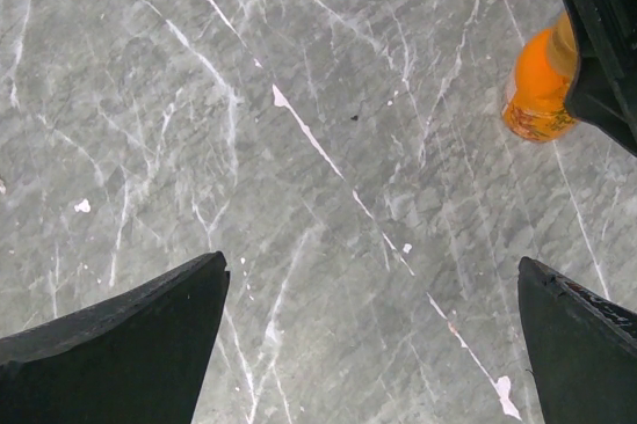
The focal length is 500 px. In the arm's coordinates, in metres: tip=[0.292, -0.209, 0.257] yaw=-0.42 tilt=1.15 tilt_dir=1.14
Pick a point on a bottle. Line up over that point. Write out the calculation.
Bottle: pixel (538, 118)
Going straight down, the gripper lands at: (376, 312)
Gap right in the picture ≈ 0.117 m
Gap up in the picture ≈ 0.138 m
Picture right, in the arm's axes = (cos(yaw), sin(yaw)) = (cos(-0.42), sin(-0.42)) = (0.913, -0.408)
Picture up, in the arm's axes = (-sin(yaw), cos(yaw)) = (0.408, 0.913)
Move = gap right · picture right + gap up · picture up = 0.117 · (0.913, -0.408) + 0.138 · (0.408, 0.913) = (0.163, 0.078) m
New position = tip + move = (0.292, -0.209) + (0.163, 0.078) = (0.455, -0.131) m
Distance to move = √(0.163² + 0.078²) = 0.181 m
Lined up already (within 0.02 m)? 0.181 ≥ 0.02, so no
